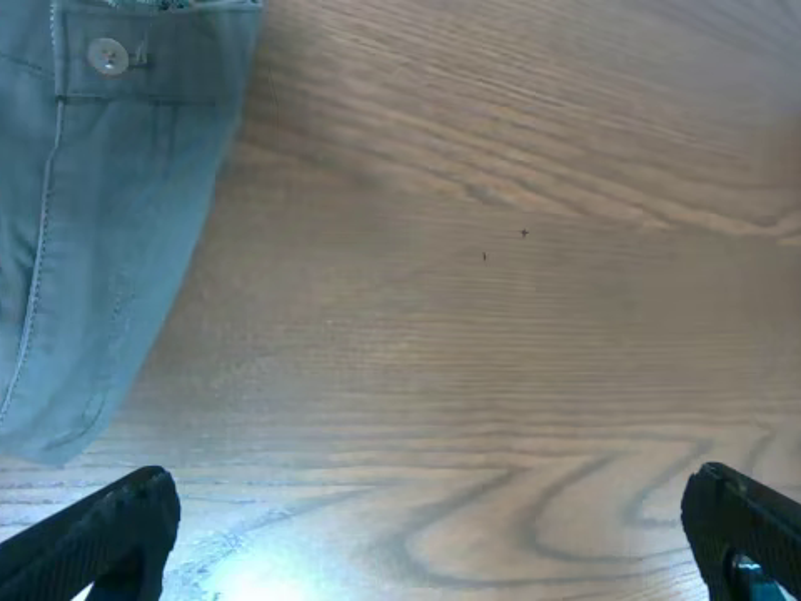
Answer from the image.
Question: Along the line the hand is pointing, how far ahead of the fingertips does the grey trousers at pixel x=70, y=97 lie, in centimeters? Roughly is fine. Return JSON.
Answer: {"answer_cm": 15}

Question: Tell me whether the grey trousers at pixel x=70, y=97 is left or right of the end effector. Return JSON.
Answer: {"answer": "left"}

